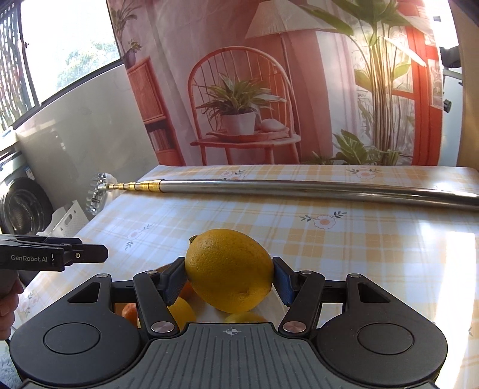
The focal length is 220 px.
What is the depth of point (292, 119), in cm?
68.2
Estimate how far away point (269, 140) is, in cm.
76.3
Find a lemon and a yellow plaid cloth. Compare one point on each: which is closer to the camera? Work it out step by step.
Lemon: at (228, 268), depth ≈ 11.2 cm
Yellow plaid cloth: at (419, 253), depth ≈ 19.4 cm
Compare the depths: 11.2 < 19.4
Closer: lemon
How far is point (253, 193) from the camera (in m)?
0.38
